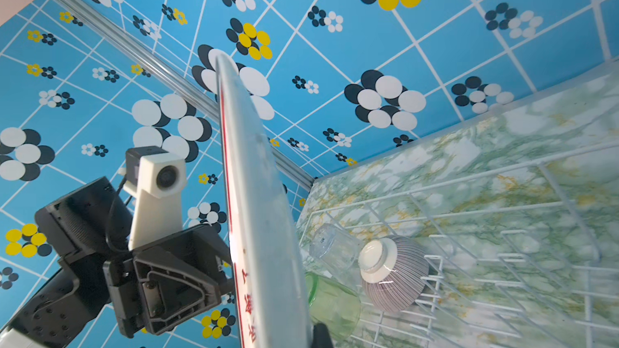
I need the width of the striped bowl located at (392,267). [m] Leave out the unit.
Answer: 0.091
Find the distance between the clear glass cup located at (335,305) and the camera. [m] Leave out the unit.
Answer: 0.436
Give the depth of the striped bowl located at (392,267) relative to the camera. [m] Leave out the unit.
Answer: 0.385
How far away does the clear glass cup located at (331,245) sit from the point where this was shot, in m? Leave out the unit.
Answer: 0.472
